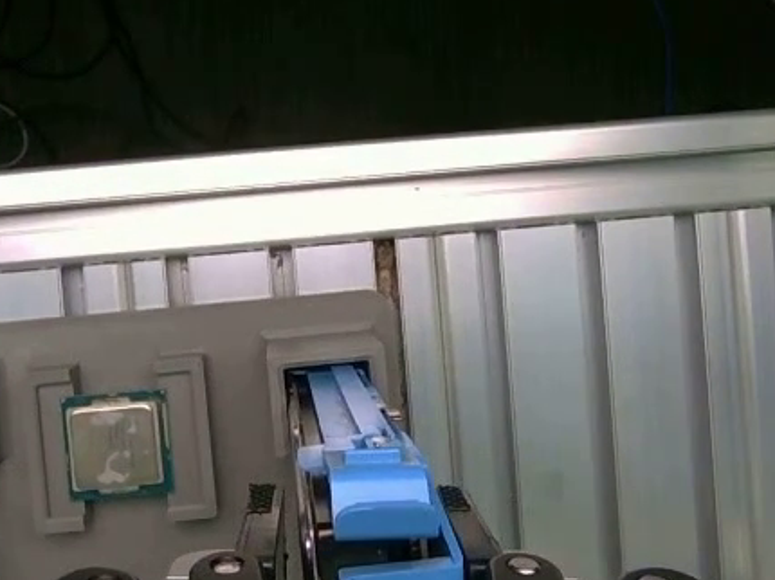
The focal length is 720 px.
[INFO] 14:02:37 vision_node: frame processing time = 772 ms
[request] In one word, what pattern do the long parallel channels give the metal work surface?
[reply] Stripes
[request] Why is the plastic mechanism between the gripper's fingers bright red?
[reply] It is blue, not red.
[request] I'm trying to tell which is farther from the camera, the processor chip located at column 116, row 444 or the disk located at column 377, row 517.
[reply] The processor chip.
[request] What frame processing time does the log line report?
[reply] 772 ms
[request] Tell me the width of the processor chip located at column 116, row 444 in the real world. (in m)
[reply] 0.037 m.
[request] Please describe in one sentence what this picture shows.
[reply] A gripper with a blue mechanism is positioned over a grey tray holding a computer processor, which rests on a grooved metal surface.
